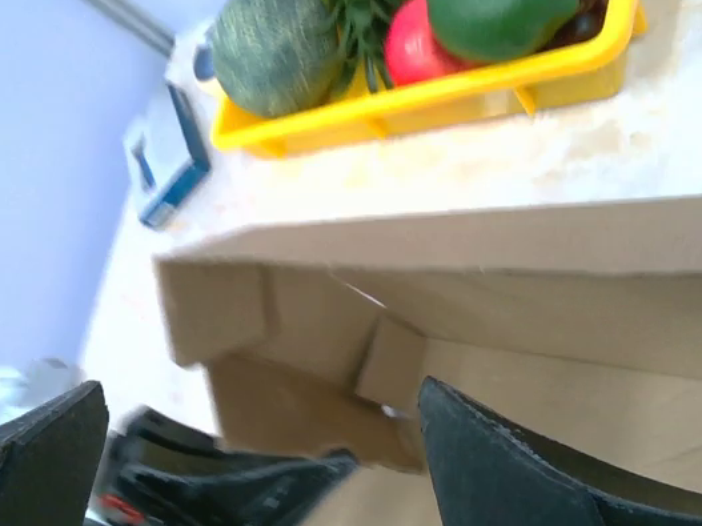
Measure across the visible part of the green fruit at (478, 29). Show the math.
Real span ~ 7.2 cm
Edge pixels: (432, 29), (558, 29)
Span in pixels = 558 - 432 = 126 px
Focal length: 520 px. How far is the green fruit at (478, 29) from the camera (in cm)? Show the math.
Depth = focal length * real span / span in pixels = 520 * 7.2 / 126 = 29.7 cm
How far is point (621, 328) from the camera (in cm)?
24.1
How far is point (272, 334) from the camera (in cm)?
28.7
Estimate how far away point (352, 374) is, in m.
0.342
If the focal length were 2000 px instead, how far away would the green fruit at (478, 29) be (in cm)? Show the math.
Depth = focal length * real span / span in pixels = 2000 * 7.2 / 126 = 114.3 cm
